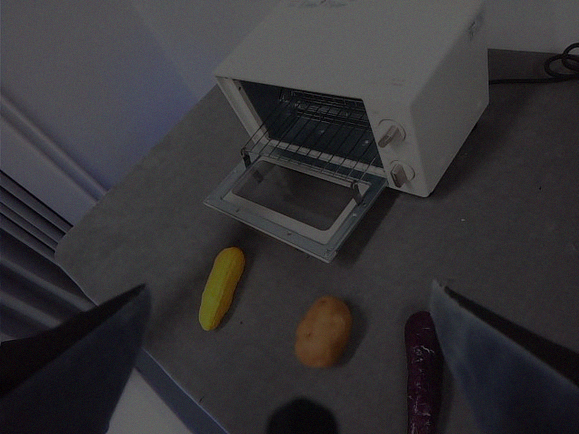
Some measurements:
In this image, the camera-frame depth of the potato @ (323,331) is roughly 0.49 m.
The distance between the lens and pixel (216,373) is 0.57 m.
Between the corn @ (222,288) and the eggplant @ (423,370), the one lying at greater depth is the corn.
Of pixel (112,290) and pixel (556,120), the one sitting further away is pixel (112,290).
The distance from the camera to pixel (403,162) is 0.55 m.
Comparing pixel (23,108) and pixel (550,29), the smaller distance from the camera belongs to pixel (550,29).
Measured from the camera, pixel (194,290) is 0.68 m away.
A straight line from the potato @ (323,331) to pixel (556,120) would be 0.47 m long.
